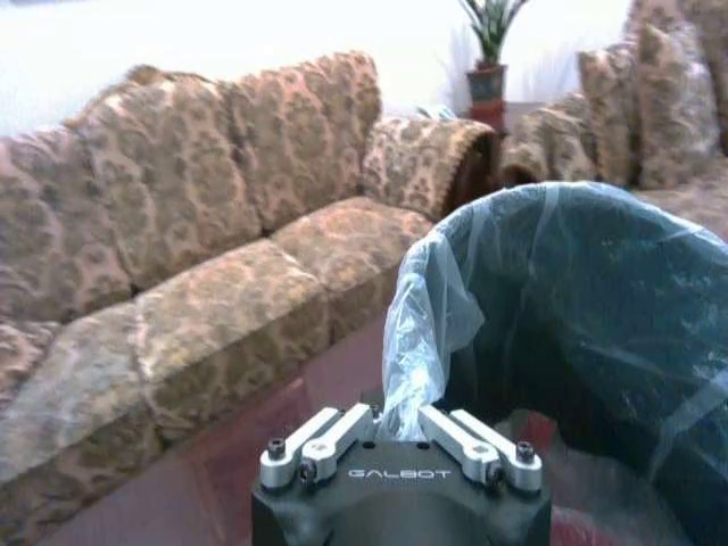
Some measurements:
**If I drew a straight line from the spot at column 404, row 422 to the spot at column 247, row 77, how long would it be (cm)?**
168.7 cm

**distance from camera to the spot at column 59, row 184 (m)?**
1.312 m

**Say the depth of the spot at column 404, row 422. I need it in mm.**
169 mm

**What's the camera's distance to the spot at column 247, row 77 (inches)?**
63.2 in

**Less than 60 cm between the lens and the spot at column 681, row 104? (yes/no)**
no

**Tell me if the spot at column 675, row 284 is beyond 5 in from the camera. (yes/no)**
yes

